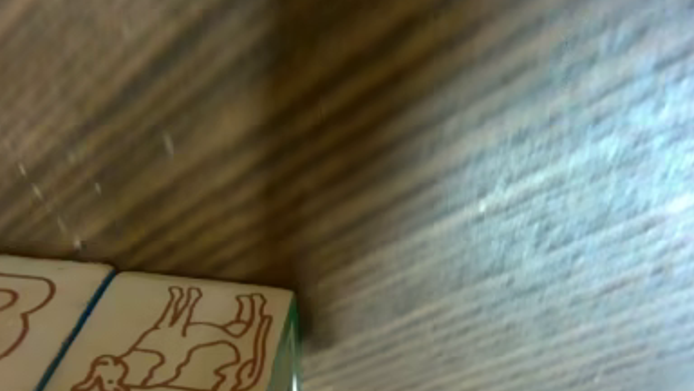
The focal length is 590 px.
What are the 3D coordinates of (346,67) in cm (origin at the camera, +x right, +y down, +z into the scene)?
(0.0, -1.6, 7.5)

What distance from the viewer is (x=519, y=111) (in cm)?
7.6

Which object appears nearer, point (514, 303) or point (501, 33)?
point (501, 33)

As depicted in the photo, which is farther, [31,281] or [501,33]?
[31,281]

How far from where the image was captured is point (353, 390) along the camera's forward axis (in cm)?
10.8

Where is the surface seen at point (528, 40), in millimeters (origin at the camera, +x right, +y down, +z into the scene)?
(21, -18, 71)

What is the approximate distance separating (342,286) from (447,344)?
21 millimetres

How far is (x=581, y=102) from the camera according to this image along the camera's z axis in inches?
2.93

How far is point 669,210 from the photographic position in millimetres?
81

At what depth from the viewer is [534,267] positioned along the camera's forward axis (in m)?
0.088

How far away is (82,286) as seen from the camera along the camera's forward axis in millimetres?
93

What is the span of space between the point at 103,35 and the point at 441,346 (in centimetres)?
7.1

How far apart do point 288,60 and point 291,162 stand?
0.015 m

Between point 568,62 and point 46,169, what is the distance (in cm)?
7.6

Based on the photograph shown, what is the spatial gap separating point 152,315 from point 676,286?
0.079 metres

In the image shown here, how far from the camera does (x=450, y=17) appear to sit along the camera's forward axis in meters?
0.070

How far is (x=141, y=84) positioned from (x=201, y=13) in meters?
0.014

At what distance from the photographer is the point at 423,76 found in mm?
75

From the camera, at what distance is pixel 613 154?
7.8 centimetres

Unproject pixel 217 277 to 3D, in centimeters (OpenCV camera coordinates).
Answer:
(-2.2, 1.4, 9.7)
